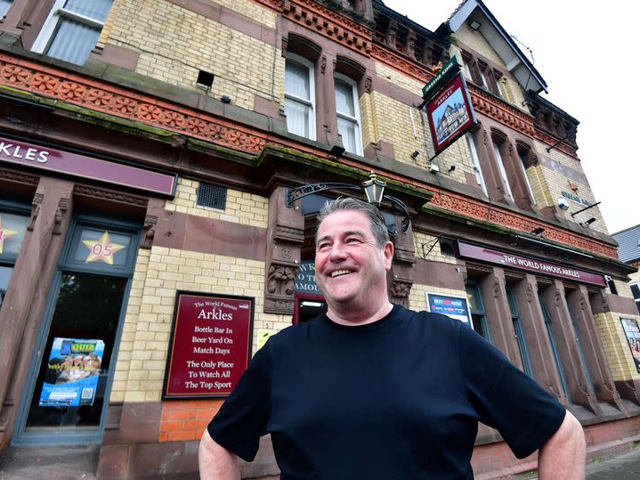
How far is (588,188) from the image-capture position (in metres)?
12.2

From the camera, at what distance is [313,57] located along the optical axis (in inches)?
318

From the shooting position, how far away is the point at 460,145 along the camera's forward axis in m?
9.25

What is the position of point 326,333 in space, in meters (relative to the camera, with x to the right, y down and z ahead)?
(0.03, 0.45, 1.57)

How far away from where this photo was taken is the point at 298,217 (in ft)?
17.4

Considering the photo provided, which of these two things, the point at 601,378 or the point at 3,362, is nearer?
the point at 3,362

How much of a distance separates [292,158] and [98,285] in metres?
3.33

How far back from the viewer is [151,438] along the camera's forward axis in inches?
151

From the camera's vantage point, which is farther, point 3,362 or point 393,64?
point 393,64

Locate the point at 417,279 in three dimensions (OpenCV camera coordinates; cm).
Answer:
(195, 79, 650)

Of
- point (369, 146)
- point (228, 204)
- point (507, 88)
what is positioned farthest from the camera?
point (507, 88)

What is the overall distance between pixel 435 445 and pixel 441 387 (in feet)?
0.66

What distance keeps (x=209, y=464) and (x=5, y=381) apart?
11.6 feet

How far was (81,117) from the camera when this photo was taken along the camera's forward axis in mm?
4540

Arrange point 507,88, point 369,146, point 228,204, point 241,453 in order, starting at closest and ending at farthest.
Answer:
point 241,453, point 228,204, point 369,146, point 507,88

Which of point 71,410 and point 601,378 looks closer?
point 71,410

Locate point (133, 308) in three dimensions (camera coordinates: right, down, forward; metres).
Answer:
(-2.42, 0.89, 4.32)

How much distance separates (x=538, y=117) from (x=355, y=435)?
14.9m

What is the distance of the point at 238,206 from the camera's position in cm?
537

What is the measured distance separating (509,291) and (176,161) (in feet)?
27.3

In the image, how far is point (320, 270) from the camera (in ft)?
5.76

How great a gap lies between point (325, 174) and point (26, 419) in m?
5.08

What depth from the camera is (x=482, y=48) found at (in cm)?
1235
